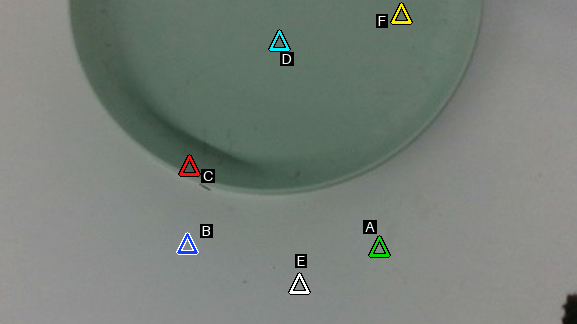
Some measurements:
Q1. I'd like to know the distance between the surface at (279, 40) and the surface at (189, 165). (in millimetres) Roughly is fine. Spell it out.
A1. seventy-three millimetres

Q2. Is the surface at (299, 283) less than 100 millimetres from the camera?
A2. no

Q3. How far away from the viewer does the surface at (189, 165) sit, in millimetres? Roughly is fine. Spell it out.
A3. three hundred seven millimetres

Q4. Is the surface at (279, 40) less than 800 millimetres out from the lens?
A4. yes

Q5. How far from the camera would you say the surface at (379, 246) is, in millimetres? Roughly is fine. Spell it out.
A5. three hundred nine millimetres

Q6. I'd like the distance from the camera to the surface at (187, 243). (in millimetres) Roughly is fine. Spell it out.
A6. three hundred ten millimetres

